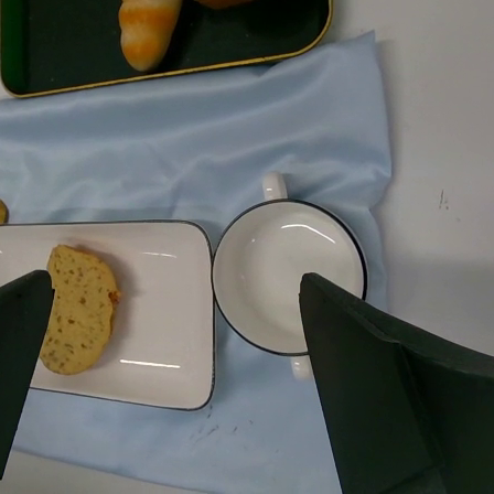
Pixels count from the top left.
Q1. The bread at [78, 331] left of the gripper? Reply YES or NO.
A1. YES.

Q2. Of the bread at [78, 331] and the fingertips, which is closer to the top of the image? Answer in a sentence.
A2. The fingertips are nearer the top of the image than the bread at [78, 331].

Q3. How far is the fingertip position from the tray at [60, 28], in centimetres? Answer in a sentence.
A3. The distance from the fingertips to the tray at [60, 28] is 36.9 cm.

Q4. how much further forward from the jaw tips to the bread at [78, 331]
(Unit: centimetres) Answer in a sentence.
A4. To be level with the bread at [78, 331], the gripper must still advance 9.0 cm.

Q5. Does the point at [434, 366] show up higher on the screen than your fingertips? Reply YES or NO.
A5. NO.

